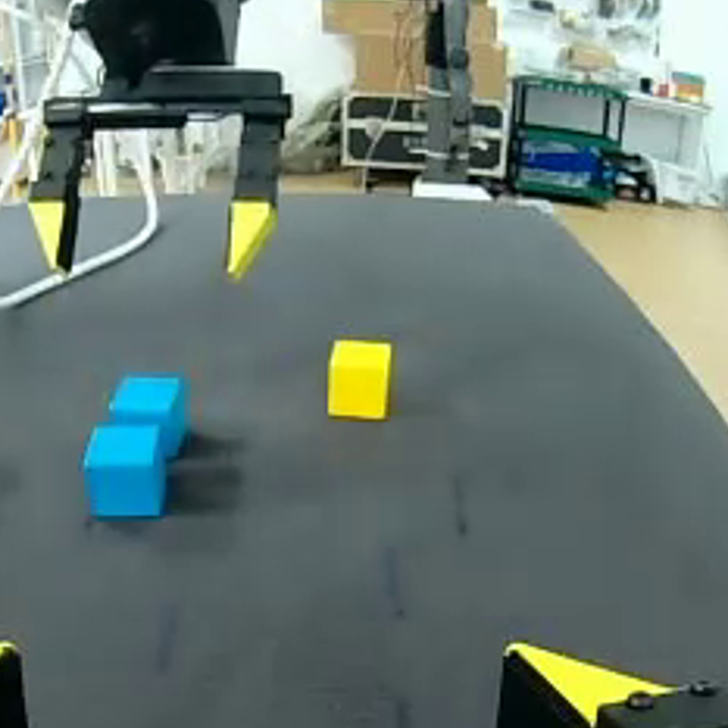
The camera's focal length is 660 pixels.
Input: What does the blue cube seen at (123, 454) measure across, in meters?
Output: 0.034
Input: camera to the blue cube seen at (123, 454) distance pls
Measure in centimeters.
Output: 27.4
